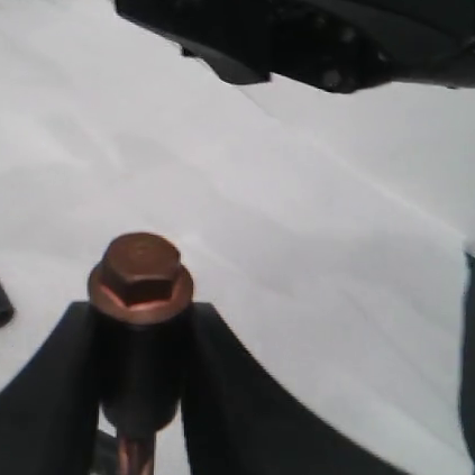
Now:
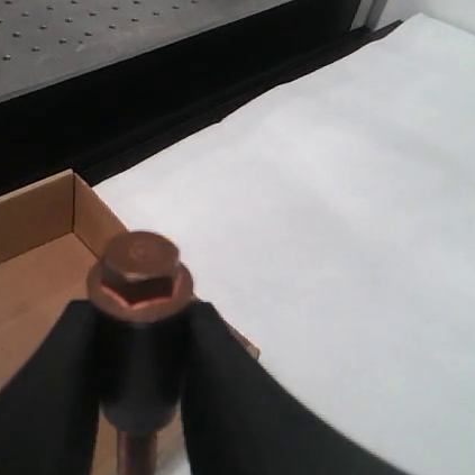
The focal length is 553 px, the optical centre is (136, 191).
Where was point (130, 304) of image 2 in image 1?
moved
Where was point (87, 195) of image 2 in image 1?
out of view
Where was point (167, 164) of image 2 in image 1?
out of view
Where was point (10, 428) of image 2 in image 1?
on the gripper
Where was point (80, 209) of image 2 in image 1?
out of view
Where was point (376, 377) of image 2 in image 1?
out of view
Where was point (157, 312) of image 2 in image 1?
moved
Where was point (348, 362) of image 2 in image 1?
out of view
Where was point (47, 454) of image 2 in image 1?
on the gripper
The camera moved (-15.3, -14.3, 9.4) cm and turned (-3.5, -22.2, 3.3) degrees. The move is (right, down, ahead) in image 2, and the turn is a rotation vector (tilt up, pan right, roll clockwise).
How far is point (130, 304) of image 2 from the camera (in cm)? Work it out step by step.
Match in image 1: it moved, so can't triangulate
Depth ≈ 10.1 cm
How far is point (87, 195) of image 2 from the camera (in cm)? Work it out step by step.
Match in image 1: out of view, so can't triangulate
Depth ≈ 31.7 cm
